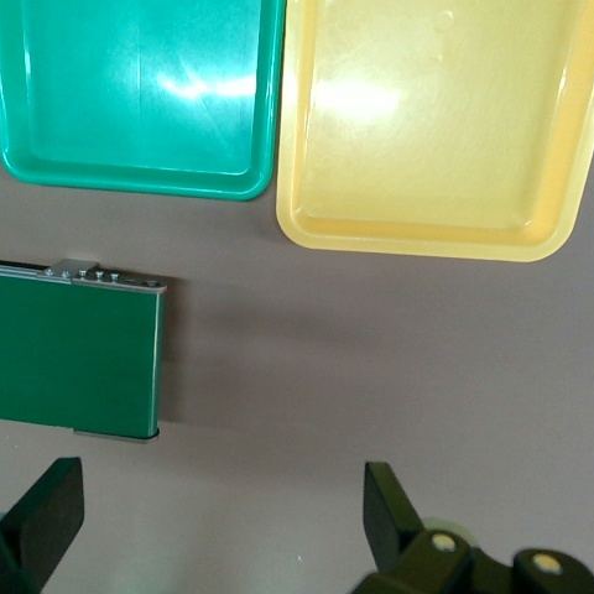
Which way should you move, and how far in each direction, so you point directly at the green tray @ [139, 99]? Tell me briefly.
About 96 mm left and 209 mm up.
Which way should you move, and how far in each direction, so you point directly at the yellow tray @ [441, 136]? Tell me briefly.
About 178 mm right and 174 mm up.
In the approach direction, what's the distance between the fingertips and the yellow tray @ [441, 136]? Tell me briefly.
Roughly 286 mm ahead of the tips.
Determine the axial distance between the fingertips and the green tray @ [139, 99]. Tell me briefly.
It's 300 mm.
